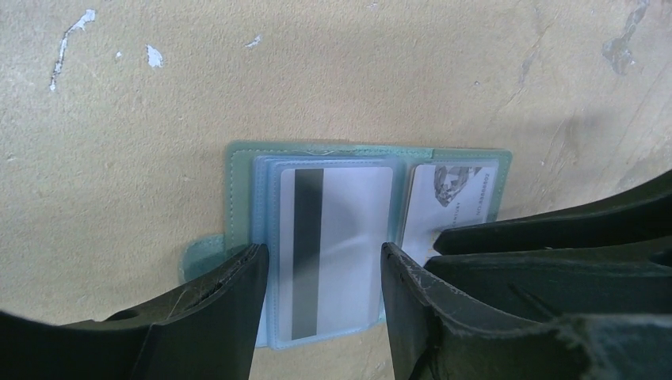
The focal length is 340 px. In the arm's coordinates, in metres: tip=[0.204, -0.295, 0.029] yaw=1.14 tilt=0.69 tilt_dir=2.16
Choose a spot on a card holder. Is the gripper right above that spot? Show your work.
Card holder: at (325, 199)
Going straight down, the gripper lands at: (311, 238)
Error right in the image ≈ 0.006 m
Error up in the image ≈ 0.018 m
Image right, in the arm's axes = (cos(yaw), sin(yaw)) = (cos(1.14), sin(1.14)) = (0.418, 0.909)
Image up, in the arm's axes = (-sin(yaw), cos(yaw)) = (-0.909, 0.418)
Move = error right * image right + error up * image up = 0.006 * (0.418, 0.909) + 0.018 * (-0.909, 0.418) = (-0.014, 0.013) m
Target = tip + move = (0.204, -0.295) + (-0.014, 0.013) = (0.190, -0.282) m
Length of the move = sqrt((-0.014)^2 + 0.013^2) = 0.019 m
Lined up (within 0.02 m)? 0.019 < 0.02, so yes
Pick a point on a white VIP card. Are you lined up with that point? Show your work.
White VIP card: at (451, 185)
Going straight down, the gripper lands at: (311, 238)
Error right in the image ≈ 0.081 m
Error up in the image ≈ 0.018 m
Image right, in the arm's axes = (cos(yaw), sin(yaw)) = (cos(1.14), sin(1.14)) = (0.418, 0.909)
Image up, in the arm's axes = (-sin(yaw), cos(yaw)) = (-0.909, 0.418)
Move = error right * image right + error up * image up = 0.081 * (0.418, 0.909) + 0.018 * (-0.909, 0.418) = (0.017, 0.081) m
Target = tip + move = (0.204, -0.295) + (0.017, 0.081) = (0.221, -0.214) m
Length of the move = sqrt(0.017^2 + 0.081^2) = 0.083 m
Lined up (within 0.02 m)? 0.083 >= 0.02, so no
